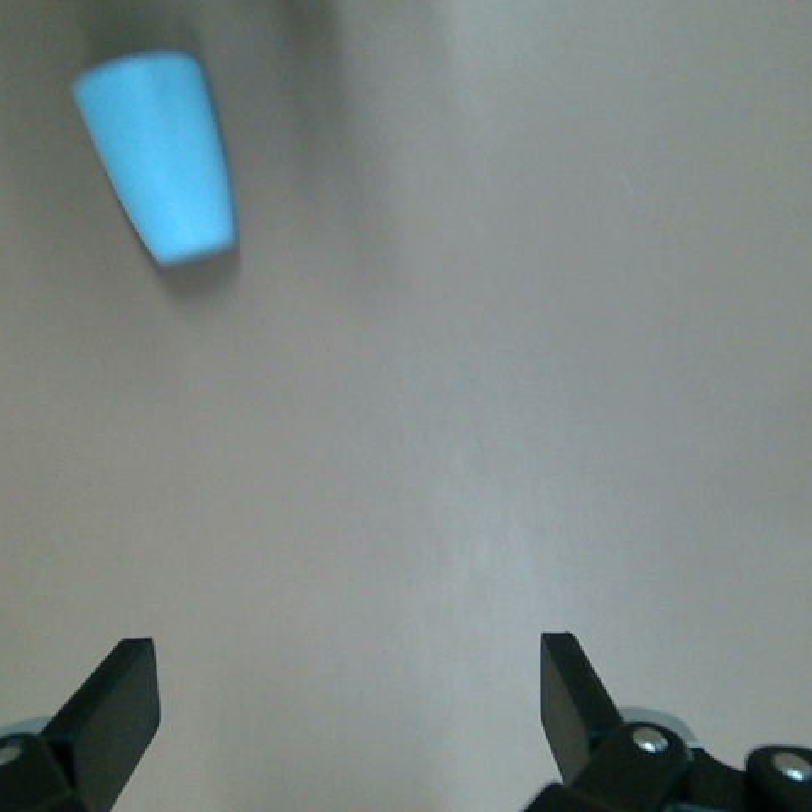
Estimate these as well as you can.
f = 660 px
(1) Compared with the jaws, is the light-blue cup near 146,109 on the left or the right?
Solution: Left.
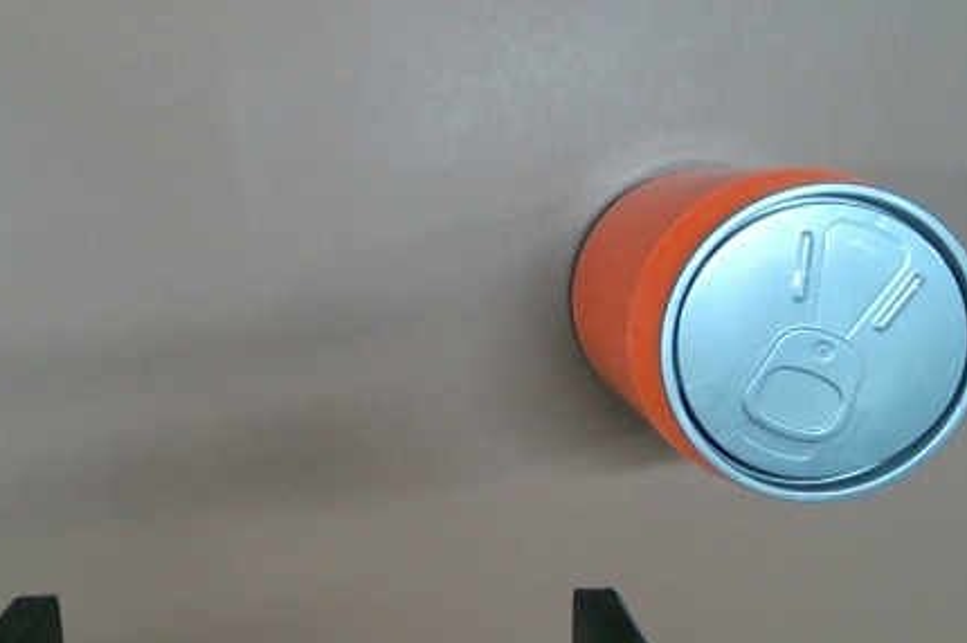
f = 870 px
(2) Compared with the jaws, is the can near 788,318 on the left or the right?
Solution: Right.
